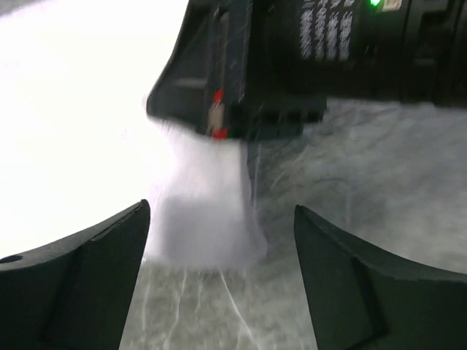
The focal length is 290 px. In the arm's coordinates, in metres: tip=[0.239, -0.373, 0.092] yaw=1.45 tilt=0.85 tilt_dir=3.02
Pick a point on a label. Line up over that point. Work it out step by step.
Label: pixel (326, 20)
Where the gripper would land: (226, 195)
Gap right in the picture ≈ 0.036 m
Gap up in the picture ≈ 0.070 m
Picture right, in the arm's axes = (cos(yaw), sin(yaw)) = (cos(1.45), sin(1.45)) = (0.121, 0.993)
Picture up, in the arm's axes = (-sin(yaw), cos(yaw)) = (-0.993, 0.121)
Move = gap right × picture right + gap up × picture up = 0.036 × (0.121, 0.993) + 0.070 × (-0.993, 0.121) = (-0.065, 0.044) m
New position = tip + move = (0.239, -0.373) + (-0.065, 0.044) = (0.174, -0.329) m
Distance to move = √((-0.065)² + 0.044²) = 0.078 m
Lined up before moving (within 0.02 m)? 0.078 ≥ 0.02, so no
